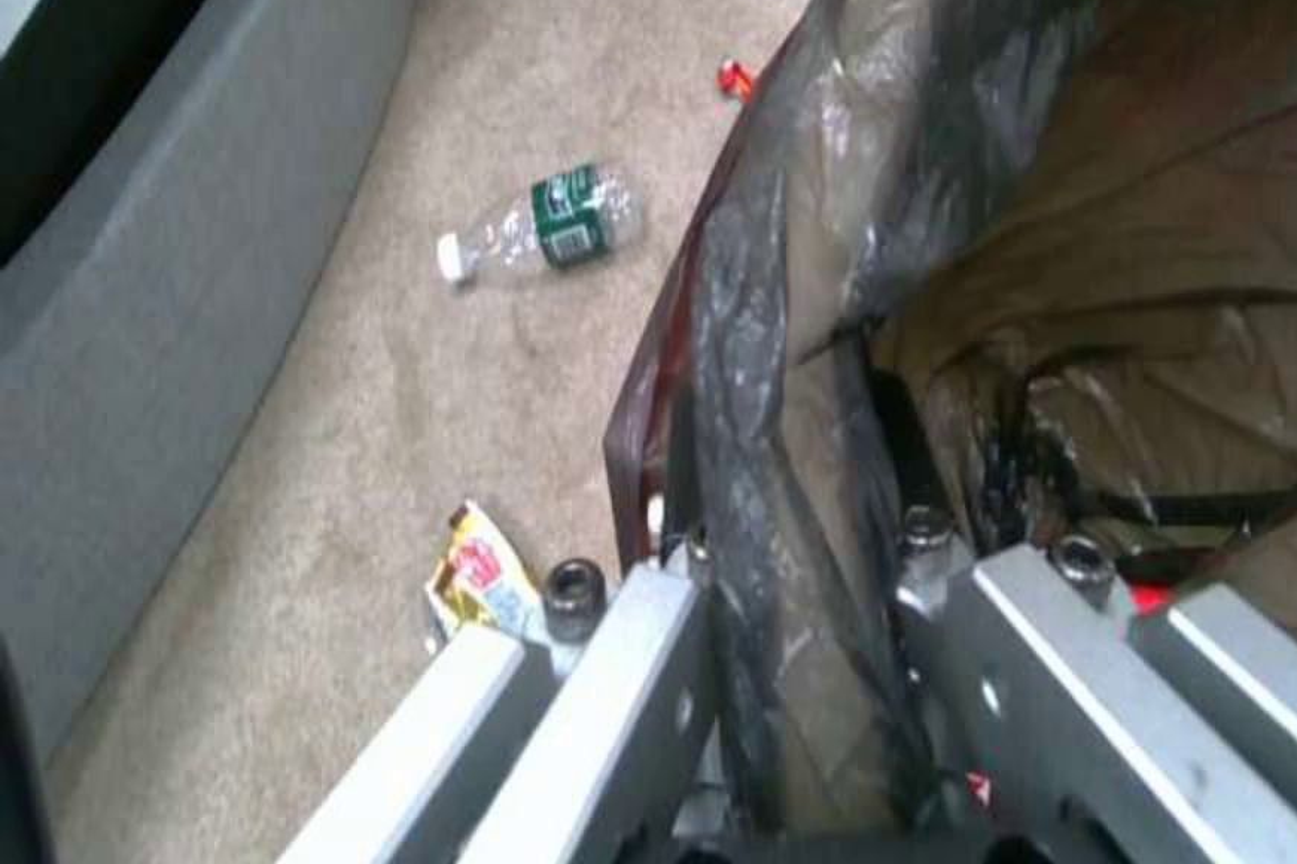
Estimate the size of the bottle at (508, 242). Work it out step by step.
Physical size ≈ 19.0 cm
Edges: (440, 270), (633, 193)
Size in pixels = √((633 − 440)² + (270 − 193)²) = 208 px
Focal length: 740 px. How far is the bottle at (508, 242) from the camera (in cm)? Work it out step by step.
Distance = focal length × physical size ÷ size in pixels = 740 × 19.0 ÷ 208 = 67.6 cm
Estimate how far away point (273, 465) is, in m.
0.648
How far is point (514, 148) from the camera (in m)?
0.805
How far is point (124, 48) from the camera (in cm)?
52.3
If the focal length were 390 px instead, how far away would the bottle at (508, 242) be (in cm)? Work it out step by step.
Distance = focal length × physical size ÷ size in pixels = 390 × 19.0 ÷ 208 = 35.6 cm
